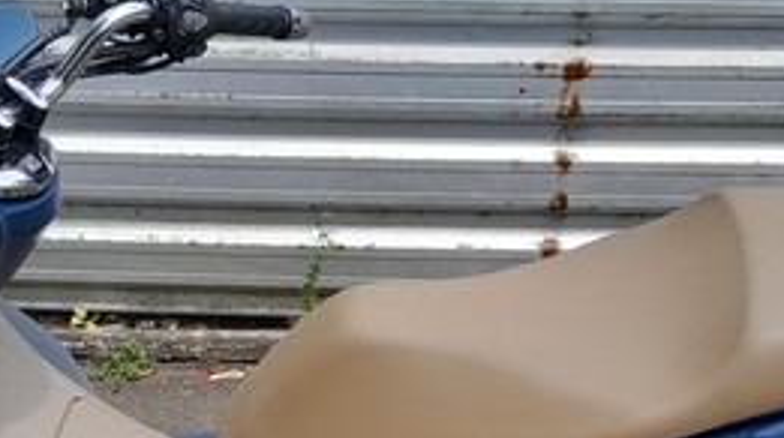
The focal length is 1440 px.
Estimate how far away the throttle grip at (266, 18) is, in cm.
154.1
